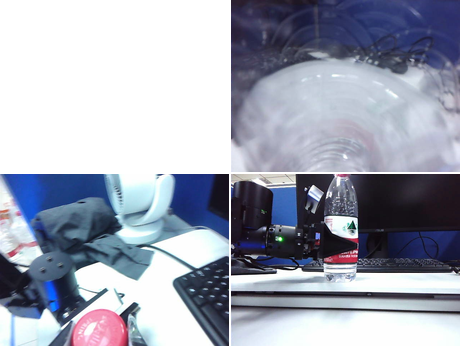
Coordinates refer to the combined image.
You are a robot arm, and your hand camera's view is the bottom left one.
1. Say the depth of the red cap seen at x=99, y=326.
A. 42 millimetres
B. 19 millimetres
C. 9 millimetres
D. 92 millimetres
D
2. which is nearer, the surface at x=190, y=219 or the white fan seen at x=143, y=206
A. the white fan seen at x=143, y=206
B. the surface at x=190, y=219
A
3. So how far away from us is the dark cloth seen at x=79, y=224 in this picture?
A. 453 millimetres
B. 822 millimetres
A
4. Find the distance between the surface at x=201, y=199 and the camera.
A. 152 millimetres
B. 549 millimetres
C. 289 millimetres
B
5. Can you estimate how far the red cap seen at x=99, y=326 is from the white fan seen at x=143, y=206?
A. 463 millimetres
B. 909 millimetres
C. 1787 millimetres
A
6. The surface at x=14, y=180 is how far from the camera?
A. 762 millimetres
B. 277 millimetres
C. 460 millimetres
C
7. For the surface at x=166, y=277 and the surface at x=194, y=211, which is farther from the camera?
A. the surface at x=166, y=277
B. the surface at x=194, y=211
B
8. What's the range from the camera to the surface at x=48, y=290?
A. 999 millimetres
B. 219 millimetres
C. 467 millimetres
B
